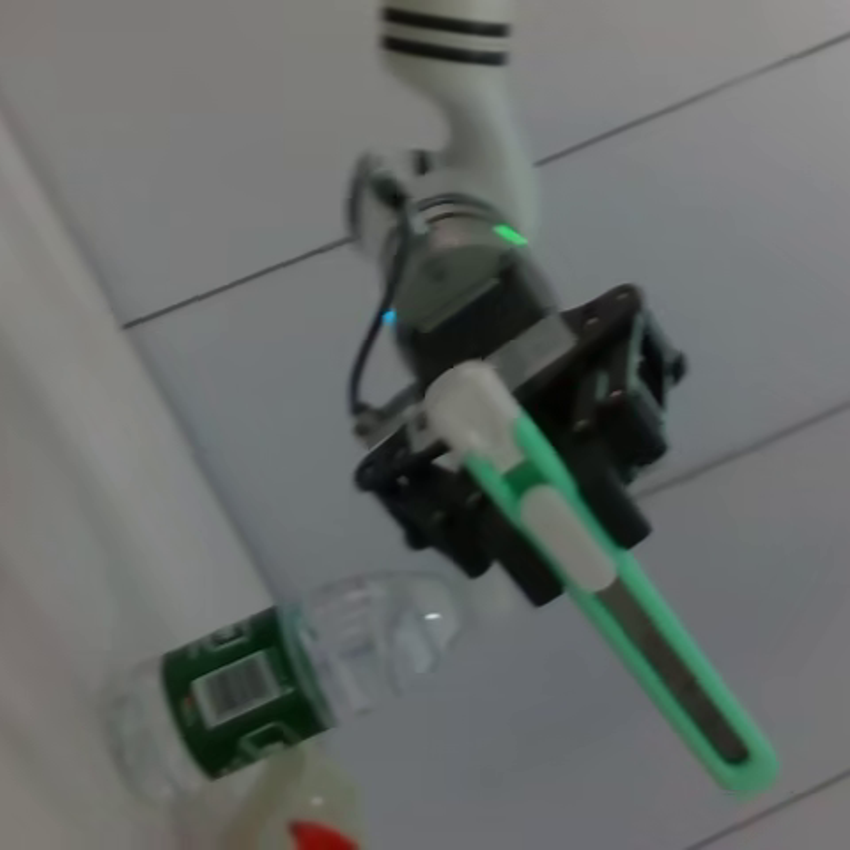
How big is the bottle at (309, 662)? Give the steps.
Physical size ≈ 15.2 cm
Endpoints: (114, 751), (456, 596)
Size in the image = √((456 − 114)² + (751 − 596)²) = 375 px
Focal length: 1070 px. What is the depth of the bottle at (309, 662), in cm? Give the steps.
Depth = focal length × physical size / size in the image = 1070 × 15.2 / 375 = 43.4 cm
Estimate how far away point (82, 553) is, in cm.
52.1
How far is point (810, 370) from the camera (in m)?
1.05
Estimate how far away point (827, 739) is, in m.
0.73
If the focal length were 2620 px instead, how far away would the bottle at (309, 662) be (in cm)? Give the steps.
Depth = focal length × physical size / size in the image = 2620 × 15.2 / 375 = 106.2 cm
